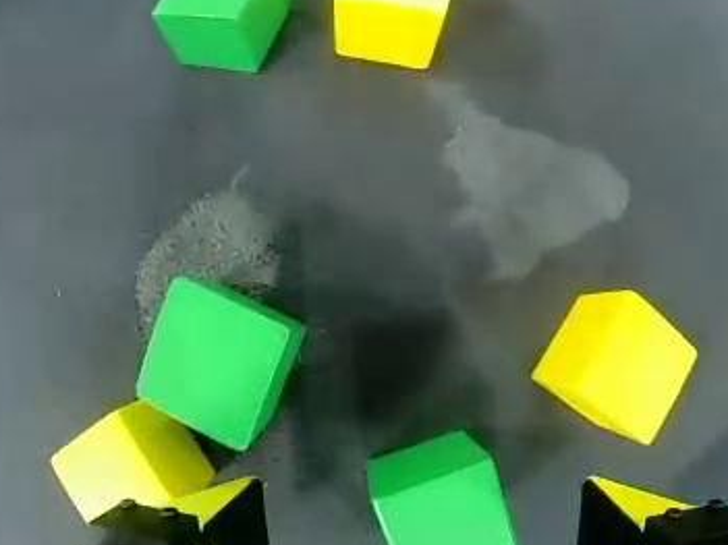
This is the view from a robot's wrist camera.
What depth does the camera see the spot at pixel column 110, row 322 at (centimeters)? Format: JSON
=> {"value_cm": 11.9}
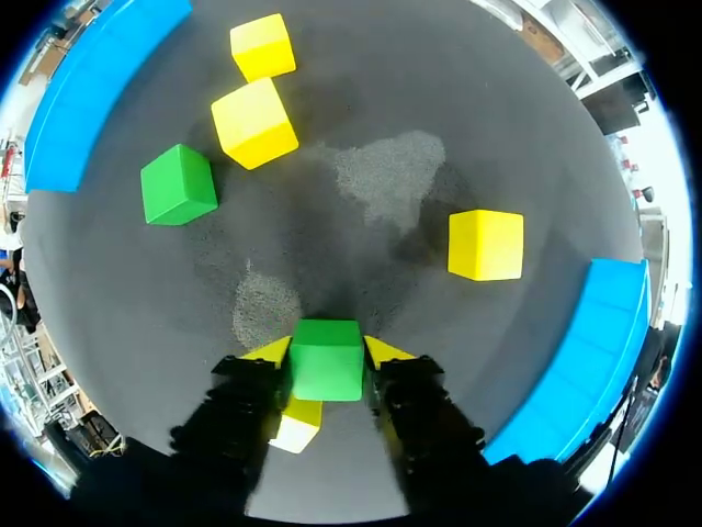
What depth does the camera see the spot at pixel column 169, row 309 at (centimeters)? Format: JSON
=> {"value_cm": 11.5}
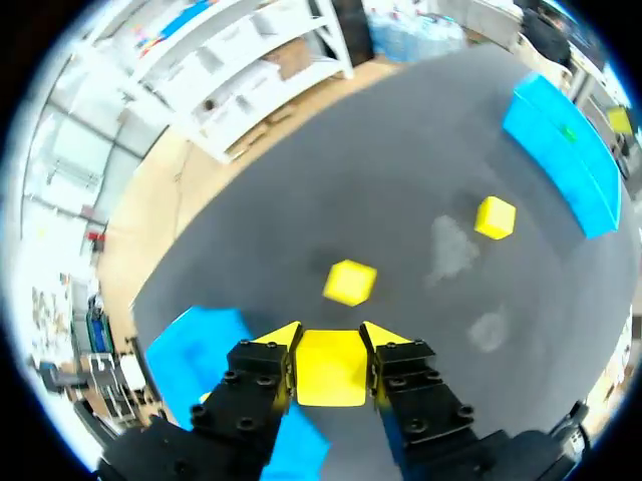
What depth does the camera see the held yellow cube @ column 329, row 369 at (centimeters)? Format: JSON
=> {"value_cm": 8.8}
